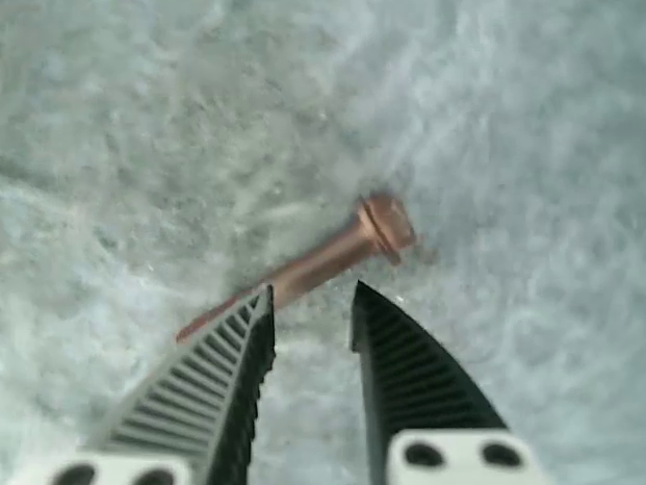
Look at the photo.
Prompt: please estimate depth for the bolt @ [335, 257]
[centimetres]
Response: It's 13 centimetres away.

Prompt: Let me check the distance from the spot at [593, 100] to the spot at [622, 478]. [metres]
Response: Roughly 0.11 metres in a straight line.

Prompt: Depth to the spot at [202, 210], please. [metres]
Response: About 0.14 metres from the camera.

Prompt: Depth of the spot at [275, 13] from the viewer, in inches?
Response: Looks like 5 inches.

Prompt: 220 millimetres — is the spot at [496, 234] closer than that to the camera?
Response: yes

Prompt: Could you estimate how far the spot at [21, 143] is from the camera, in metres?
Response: The spot at [21, 143] sits about 0.14 metres away.

